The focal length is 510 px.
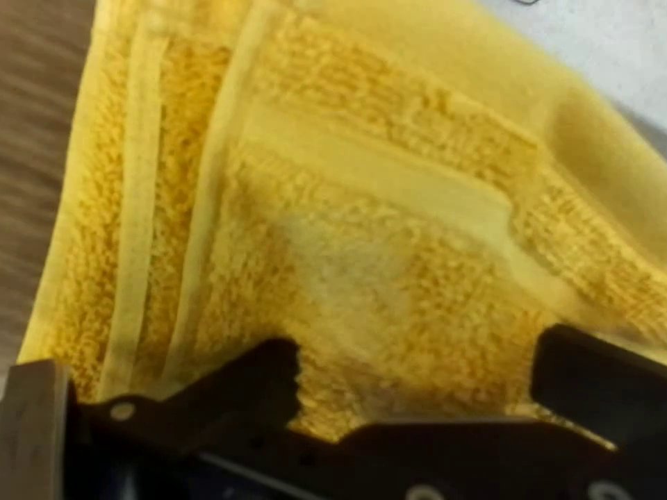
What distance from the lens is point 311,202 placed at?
0.412 feet

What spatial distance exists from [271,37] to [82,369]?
0.318 feet

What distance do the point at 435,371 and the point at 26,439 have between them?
0.094m

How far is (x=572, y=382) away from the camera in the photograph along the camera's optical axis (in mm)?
127

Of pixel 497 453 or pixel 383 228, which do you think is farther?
pixel 383 228

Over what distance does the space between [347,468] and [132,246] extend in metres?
0.080

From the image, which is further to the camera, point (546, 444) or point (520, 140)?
point (520, 140)

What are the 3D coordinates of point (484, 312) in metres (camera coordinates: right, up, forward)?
(0.039, -0.016, 0.132)

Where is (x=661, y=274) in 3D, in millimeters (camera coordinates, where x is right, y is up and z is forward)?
(86, -7, 138)

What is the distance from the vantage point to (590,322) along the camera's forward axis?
142 mm

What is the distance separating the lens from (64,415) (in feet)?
0.292

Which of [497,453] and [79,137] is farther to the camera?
[79,137]

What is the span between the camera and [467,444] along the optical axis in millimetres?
89

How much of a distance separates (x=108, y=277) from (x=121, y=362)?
0.075 feet

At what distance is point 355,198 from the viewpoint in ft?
0.415

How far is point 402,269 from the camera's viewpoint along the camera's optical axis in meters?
0.132

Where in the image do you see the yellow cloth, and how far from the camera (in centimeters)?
[366,278], 13.3 centimeters

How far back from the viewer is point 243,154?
0.125 meters
